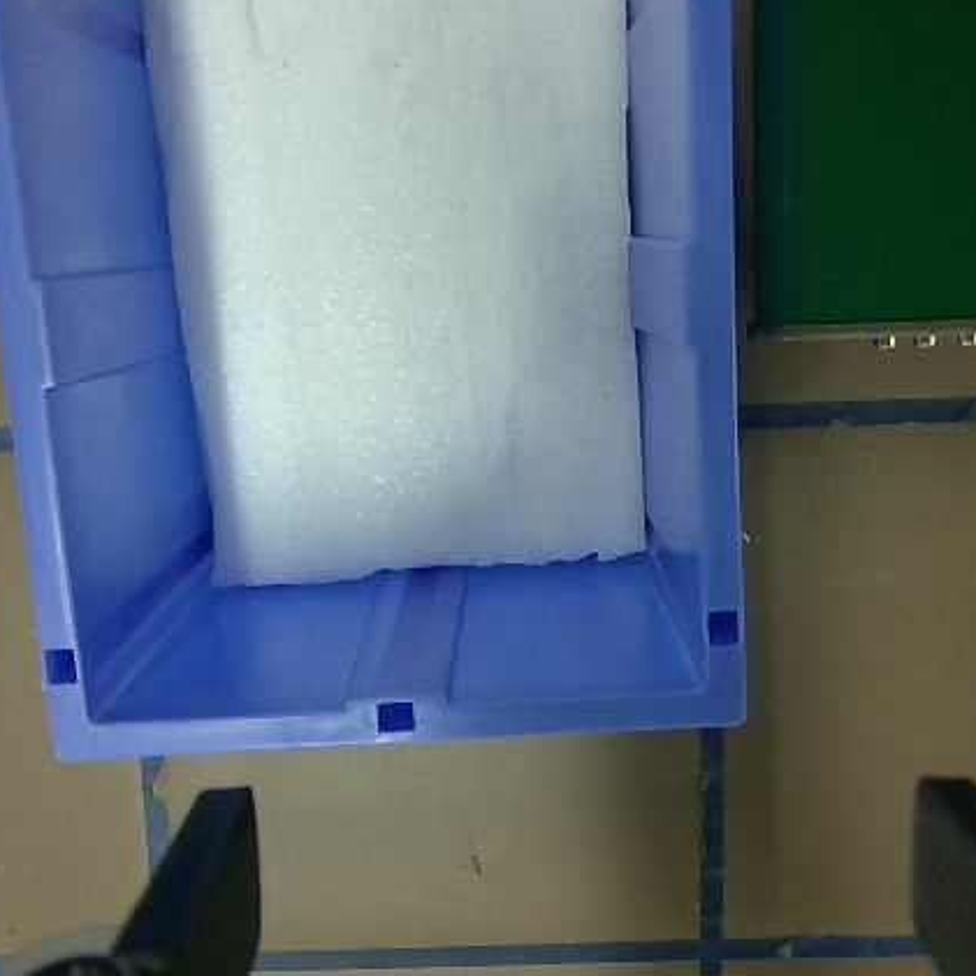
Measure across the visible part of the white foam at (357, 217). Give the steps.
Actual size ≈ 16.6 cm
Edges: (171, 231), (625, 199)
Size in the image = √((625 − 171)² + (231 − 199)²) = 455 px
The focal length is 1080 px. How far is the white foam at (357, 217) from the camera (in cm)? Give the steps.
Distance = focal length × actual size ÷ size in the image = 1080 × 16.6 ÷ 455 = 39.4 cm
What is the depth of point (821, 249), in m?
0.362
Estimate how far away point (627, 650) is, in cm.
35.0
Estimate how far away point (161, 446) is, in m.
0.387
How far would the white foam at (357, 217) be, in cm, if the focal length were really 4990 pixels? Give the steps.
Distance = focal length × actual size ÷ size in the image = 4990 × 16.6 ÷ 455 = 182.1 cm
